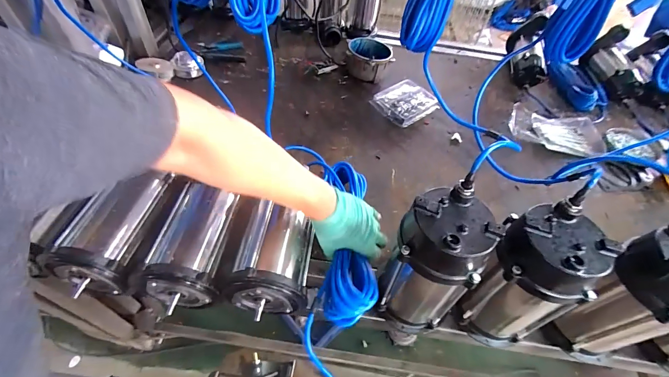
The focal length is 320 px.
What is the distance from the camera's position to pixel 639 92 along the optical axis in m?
0.987

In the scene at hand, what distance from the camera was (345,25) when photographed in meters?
1.182

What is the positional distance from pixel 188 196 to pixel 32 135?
0.356 meters

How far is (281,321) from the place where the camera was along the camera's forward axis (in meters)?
1.176

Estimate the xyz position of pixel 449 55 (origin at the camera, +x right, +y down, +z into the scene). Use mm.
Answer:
(413, -479, 1139)

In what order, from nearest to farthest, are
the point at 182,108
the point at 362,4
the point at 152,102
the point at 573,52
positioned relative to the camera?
the point at 152,102 → the point at 182,108 → the point at 573,52 → the point at 362,4

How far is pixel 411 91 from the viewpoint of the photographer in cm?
96.7

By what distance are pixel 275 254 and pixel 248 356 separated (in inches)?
6.73

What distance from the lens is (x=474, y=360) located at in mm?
1310

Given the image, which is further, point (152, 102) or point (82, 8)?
point (82, 8)

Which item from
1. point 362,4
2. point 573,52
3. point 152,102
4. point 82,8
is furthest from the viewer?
point 362,4

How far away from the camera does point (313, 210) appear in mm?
480

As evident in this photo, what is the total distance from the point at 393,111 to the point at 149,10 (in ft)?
2.950

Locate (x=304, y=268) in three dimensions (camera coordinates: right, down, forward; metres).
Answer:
(-0.050, 0.132, 0.524)

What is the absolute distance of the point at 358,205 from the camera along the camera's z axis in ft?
1.794

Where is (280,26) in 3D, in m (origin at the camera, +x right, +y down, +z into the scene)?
(-0.194, -0.585, 1.146)

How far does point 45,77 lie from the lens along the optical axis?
21.2cm

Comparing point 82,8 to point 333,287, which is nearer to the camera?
point 333,287

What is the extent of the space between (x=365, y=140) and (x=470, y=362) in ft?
3.511

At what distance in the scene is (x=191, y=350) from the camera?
1.174 meters

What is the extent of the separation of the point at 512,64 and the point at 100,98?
45.68 inches

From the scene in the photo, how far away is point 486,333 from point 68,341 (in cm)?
136.4
